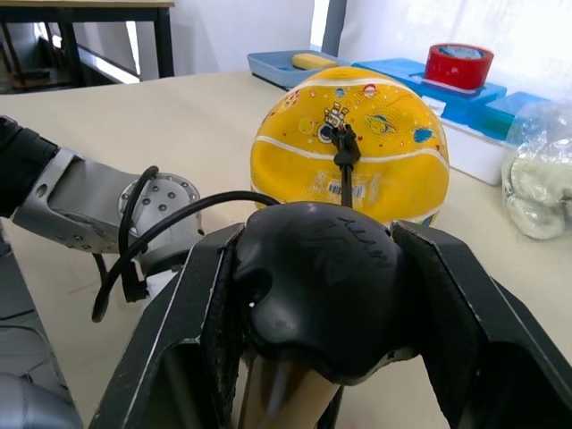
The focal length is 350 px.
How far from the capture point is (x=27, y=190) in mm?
216

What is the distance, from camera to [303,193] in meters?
0.271

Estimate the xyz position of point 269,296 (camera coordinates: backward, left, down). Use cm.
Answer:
(-6.9, 0.3, 1.7)

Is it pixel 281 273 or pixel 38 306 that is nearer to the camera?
pixel 281 273

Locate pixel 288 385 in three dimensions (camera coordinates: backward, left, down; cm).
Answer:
(-7.7, 0.0, 3.9)

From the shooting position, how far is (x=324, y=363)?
0.205ft

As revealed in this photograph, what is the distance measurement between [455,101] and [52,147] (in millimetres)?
477

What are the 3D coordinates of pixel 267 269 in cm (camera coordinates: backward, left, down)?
(-7.2, 0.4, 1.2)

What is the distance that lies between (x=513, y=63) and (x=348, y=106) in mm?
618

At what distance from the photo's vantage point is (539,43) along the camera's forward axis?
0.647 meters

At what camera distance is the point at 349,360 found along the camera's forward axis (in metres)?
0.063

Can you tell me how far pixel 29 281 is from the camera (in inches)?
11.24

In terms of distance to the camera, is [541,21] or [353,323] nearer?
[353,323]

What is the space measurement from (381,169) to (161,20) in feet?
4.285

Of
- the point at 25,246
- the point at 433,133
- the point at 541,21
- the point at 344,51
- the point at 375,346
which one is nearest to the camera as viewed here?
the point at 375,346

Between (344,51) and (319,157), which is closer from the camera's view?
(319,157)

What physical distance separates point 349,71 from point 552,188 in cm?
27.2

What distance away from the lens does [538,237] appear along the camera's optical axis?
37.7cm

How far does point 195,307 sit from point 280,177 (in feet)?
0.711

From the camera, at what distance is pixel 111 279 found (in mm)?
200

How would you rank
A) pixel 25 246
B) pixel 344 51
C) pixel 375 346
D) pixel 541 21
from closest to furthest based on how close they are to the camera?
pixel 375 346 < pixel 25 246 < pixel 541 21 < pixel 344 51

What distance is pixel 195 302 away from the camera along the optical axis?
6.3 cm

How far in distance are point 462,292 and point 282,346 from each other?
0.033 metres
